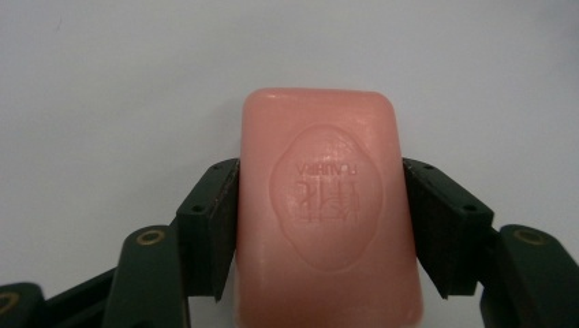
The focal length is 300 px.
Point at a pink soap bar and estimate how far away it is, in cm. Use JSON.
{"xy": [327, 274], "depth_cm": 7.8}
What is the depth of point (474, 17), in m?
0.153
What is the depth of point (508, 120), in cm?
13.3
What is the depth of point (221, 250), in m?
0.075
